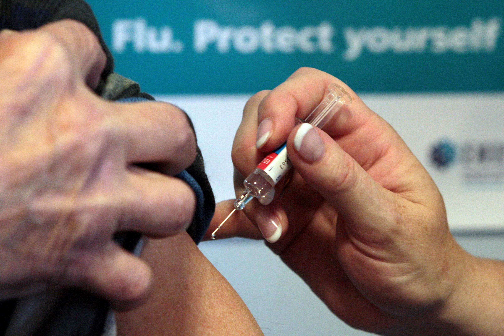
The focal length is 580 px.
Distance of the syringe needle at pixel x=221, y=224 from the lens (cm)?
The syringe needle at pixel x=221, y=224 sits about 21.7cm away.
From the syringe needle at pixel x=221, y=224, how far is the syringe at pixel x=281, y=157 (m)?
About 0.033m.
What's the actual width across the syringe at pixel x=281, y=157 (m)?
About 0.008m across.
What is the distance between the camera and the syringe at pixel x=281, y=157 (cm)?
It's roughly 21.2cm from the lens.
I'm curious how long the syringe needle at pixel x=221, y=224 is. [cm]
Estimated 1.5cm.
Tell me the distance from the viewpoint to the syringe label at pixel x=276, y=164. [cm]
It's about 21.0cm away.
